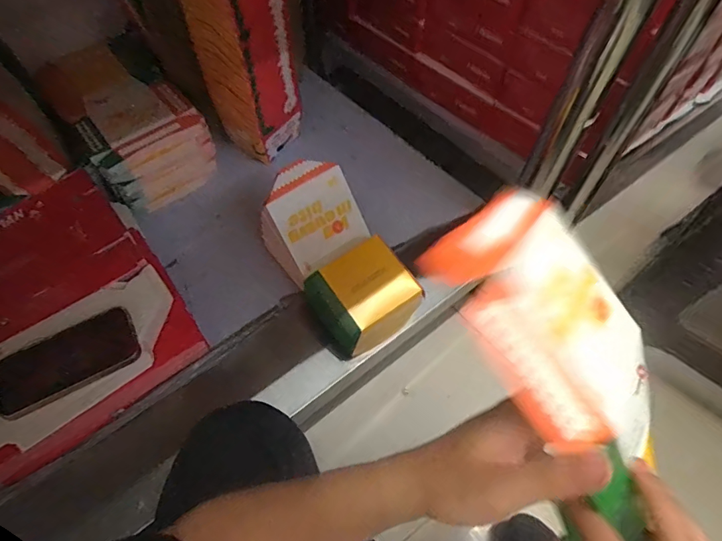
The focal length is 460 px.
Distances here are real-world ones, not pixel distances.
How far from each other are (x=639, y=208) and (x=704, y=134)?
0.990 feet

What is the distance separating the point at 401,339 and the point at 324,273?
151 mm

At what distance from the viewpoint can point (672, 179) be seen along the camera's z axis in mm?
958

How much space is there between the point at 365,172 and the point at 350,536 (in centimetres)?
69.2

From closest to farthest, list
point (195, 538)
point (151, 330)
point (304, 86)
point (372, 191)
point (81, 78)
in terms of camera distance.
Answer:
point (195, 538) → point (151, 330) → point (81, 78) → point (304, 86) → point (372, 191)

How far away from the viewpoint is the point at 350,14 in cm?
91.4

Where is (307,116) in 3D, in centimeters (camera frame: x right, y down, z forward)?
(-10.1, -28.6, 85.0)

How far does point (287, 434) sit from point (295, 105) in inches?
19.80

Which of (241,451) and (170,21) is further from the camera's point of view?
(170,21)

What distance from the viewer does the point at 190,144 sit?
688mm

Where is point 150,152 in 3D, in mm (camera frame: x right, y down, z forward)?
(-310, -173, 653)

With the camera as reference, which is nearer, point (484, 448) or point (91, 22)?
point (484, 448)

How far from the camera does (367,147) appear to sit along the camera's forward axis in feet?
2.928

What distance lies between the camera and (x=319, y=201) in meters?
0.571

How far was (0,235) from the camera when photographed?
0.609m

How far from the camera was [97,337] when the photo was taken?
515 mm

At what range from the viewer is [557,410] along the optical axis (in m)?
0.260

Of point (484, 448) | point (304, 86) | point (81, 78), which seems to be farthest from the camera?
point (304, 86)

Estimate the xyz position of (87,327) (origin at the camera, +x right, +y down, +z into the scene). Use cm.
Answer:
(-32.7, 6.8, 52.5)

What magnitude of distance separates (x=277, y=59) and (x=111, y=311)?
0.401m

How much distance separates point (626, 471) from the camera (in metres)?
0.277

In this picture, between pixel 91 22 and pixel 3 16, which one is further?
pixel 91 22

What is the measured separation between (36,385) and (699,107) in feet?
3.567
